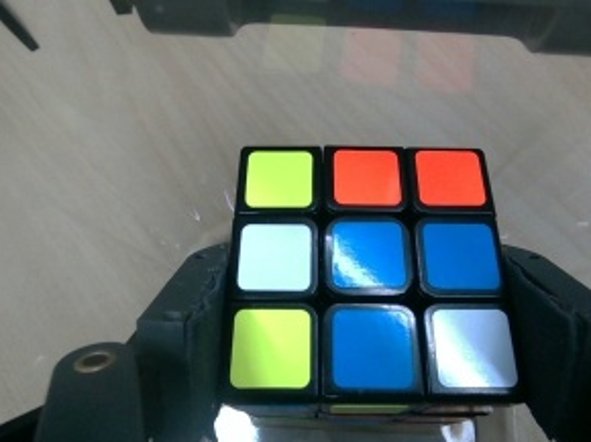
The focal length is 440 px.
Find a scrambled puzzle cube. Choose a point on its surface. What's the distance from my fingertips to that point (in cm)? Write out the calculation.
Where the fingertips would meet: pixel (356, 269), depth ≈ 11.2 cm
Scrambled puzzle cube: pixel (369, 269), depth ≈ 9.0 cm
Ahead = object depth - fingertip depth = 9.0 - 11.2 = -2.2 cm
Right of the fingertips ≈ 0.1 cm
Down from the fingertips ≈ -0.1 cm
Distance = √(ahead² + right² + down²) = √((-2.2)² + 0.1² + (-0.1)²) = 2.2 cm
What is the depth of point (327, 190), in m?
0.096
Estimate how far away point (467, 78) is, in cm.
19.9
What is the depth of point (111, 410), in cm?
5.5
